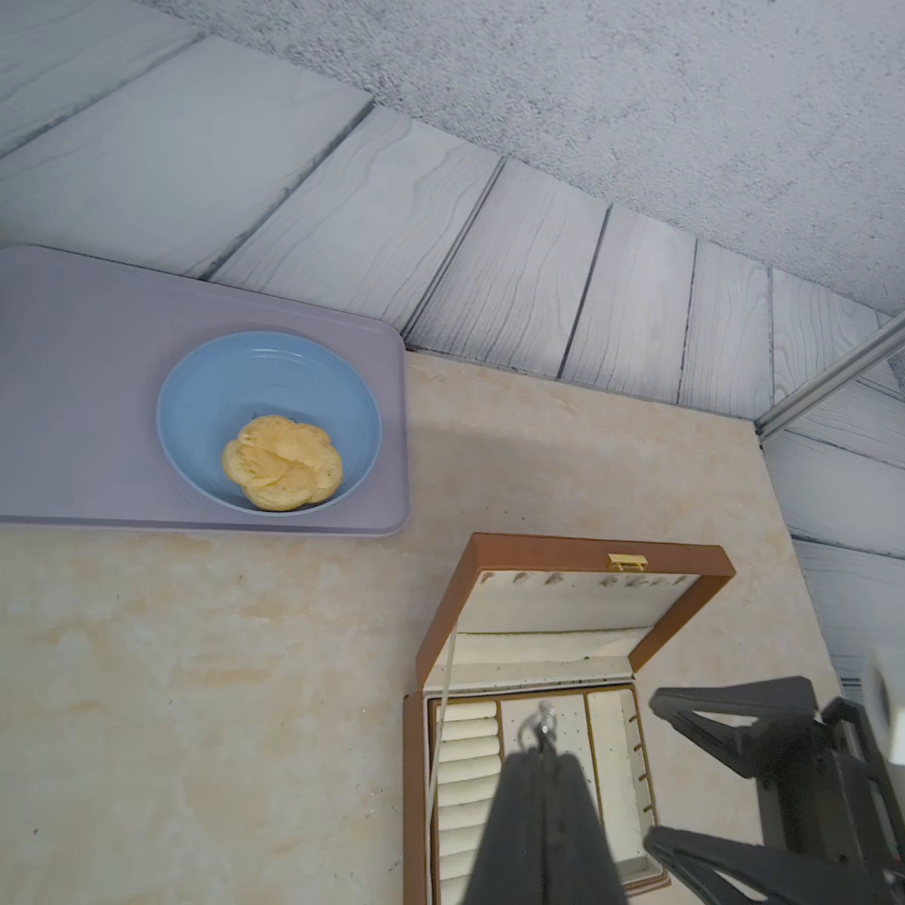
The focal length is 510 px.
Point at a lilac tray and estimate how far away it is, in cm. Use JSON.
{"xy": [57, 394], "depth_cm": 44.2}
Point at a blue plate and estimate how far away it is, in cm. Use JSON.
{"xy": [268, 382], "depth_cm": 52.9}
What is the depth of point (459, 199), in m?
0.526
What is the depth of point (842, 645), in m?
0.780
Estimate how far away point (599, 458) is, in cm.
70.9
